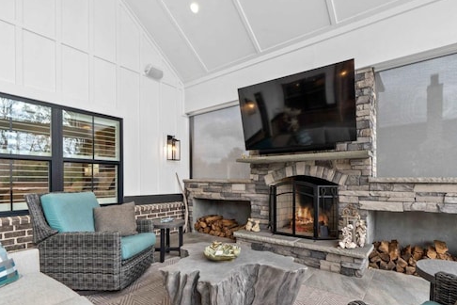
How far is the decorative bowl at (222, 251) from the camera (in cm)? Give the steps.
Endpoints: (203, 251), (240, 251)
True span ≈ 30.3 cm
Apparent span = 240 − 203 = 37 px
Focal length ≈ 240 px
Distance = focal length × true span / apparent span = 240 × 30.3 / 37 = 196.5 cm
